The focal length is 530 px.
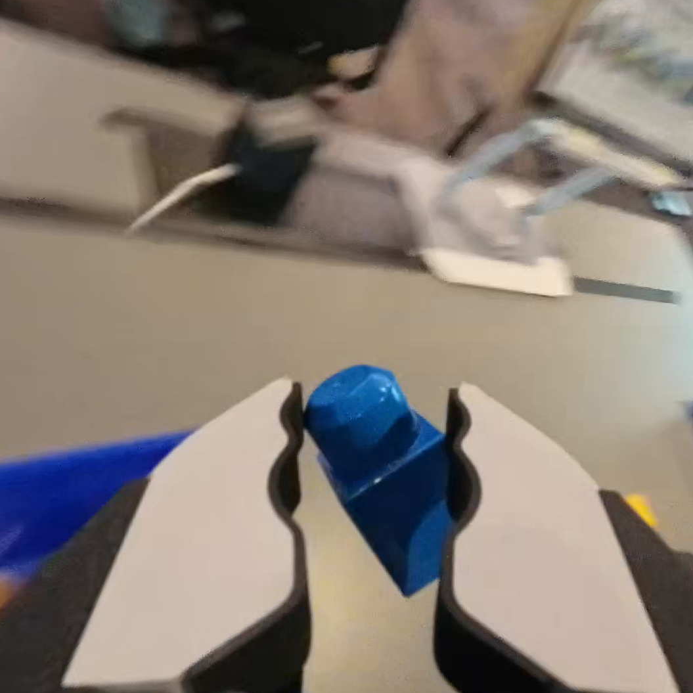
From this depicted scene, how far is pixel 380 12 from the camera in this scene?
1374 millimetres

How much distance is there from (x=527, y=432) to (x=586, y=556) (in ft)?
0.108

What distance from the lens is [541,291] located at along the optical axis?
0.642 meters

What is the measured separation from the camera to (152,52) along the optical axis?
63.33 inches

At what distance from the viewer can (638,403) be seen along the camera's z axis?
630 millimetres

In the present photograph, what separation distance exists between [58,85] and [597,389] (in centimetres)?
58.7

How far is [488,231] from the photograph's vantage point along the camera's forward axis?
2.082 ft

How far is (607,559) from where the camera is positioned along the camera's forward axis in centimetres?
7.3

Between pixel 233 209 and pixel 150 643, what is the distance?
0.438 metres

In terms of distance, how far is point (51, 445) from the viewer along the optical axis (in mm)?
305

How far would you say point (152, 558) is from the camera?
7.5 centimetres

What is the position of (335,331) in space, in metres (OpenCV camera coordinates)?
(-0.007, -0.006, 0.455)

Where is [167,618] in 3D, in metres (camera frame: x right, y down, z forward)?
(-0.023, 0.036, 0.066)

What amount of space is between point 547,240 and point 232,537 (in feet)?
2.370

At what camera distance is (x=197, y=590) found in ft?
0.228

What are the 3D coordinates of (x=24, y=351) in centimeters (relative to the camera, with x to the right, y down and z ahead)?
(-18.7, 0.9, 32.8)
